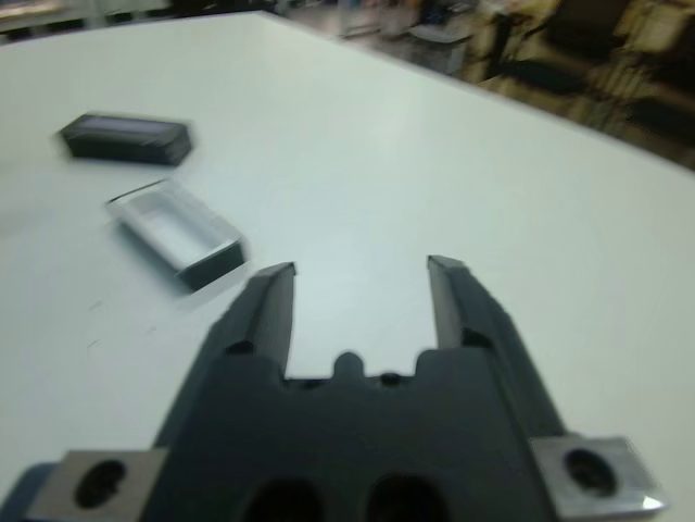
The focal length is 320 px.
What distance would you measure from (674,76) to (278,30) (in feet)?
8.72

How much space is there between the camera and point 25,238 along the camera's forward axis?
24.1 cm

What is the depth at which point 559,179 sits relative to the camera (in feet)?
1.40

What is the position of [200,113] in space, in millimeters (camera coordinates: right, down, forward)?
(-208, -217, 422)

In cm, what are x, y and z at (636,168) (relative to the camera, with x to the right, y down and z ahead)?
(43.5, -17.3, 49.6)

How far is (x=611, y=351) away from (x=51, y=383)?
361 millimetres

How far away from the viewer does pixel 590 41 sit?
2.16 meters

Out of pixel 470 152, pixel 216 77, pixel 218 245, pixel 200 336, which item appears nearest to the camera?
pixel 200 336

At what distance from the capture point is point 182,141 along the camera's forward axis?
33.4 centimetres

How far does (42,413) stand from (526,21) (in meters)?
3.25

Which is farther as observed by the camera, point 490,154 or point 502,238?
point 490,154

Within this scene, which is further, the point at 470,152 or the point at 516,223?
the point at 470,152

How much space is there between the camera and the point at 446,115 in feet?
1.77

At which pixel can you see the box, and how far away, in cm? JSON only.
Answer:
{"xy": [180, 236], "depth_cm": 25.7}

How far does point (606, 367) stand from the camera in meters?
0.23

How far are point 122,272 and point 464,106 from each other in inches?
23.54

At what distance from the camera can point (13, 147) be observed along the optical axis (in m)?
0.32

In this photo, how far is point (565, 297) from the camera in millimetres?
272
